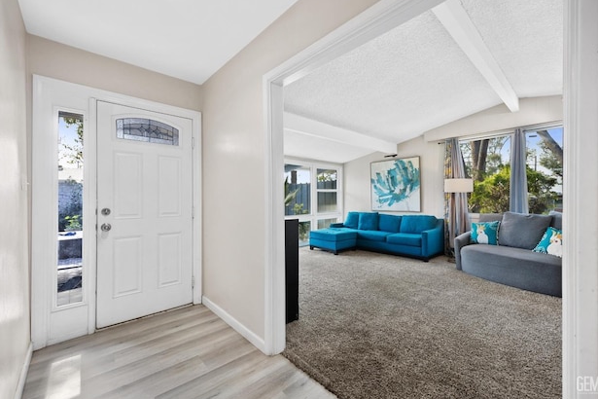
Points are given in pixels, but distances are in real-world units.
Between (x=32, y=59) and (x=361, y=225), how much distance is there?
5.53 m

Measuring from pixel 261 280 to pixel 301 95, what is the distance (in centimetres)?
260

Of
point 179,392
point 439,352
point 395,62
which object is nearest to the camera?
point 179,392

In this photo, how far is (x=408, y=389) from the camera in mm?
1541

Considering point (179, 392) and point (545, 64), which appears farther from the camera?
point (545, 64)

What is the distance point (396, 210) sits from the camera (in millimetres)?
6057

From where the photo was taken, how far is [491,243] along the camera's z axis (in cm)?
393

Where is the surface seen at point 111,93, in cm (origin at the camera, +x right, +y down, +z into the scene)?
(-172, -97, 241)

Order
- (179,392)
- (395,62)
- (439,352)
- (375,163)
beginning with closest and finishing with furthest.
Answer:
(179,392) → (439,352) → (395,62) → (375,163)

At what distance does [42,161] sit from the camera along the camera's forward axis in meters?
2.09

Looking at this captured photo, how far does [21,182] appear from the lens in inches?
71.2

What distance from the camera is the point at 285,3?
1.74 metres

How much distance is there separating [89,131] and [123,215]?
2.56 ft

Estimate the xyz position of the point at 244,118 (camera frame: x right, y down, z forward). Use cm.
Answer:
(-46, -70, 223)

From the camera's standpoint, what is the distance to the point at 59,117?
2.22 m

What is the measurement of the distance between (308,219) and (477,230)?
361cm

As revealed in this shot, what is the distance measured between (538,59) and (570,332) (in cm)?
360

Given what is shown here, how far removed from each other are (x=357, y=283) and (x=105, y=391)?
271 cm

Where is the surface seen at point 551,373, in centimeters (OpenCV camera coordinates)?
(164, 112, 166)

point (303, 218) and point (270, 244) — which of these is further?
point (303, 218)

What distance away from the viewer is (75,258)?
227 cm

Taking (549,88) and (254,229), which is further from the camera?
(549,88)

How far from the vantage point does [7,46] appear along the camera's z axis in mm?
1446
